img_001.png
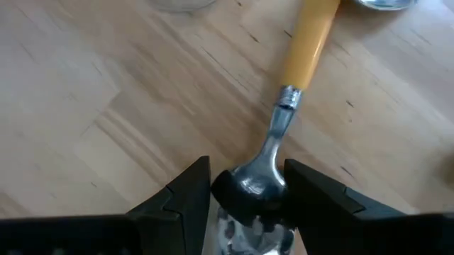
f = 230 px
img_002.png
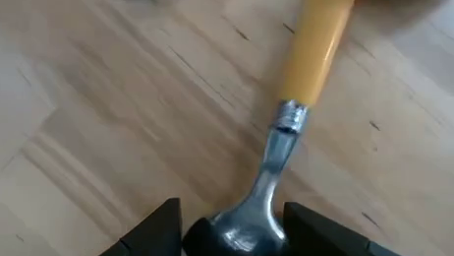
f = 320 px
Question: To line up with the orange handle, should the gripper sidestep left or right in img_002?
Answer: right

